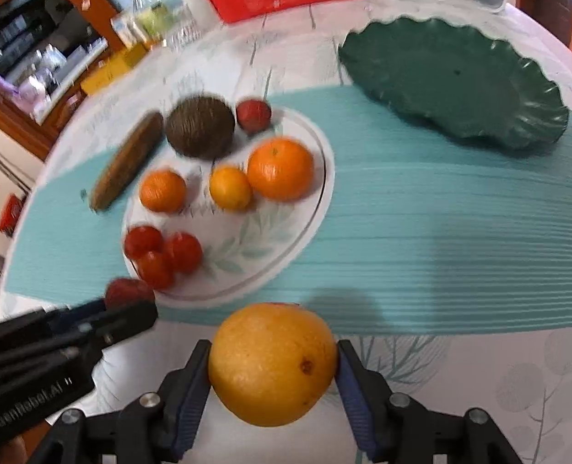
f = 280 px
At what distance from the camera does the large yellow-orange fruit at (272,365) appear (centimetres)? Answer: Approx. 8.5 centimetres
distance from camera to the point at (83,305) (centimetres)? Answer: Approx. 13.6 centimetres
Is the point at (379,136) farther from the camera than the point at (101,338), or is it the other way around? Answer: The point at (379,136)
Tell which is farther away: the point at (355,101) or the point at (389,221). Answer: The point at (355,101)
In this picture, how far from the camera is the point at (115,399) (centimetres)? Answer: Approx. 16.4 centimetres
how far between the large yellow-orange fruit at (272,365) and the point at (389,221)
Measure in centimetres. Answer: Approx. 12.2 centimetres
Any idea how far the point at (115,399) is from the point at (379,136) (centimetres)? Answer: Approx. 30.0 centimetres
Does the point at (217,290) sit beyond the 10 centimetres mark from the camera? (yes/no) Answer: Yes
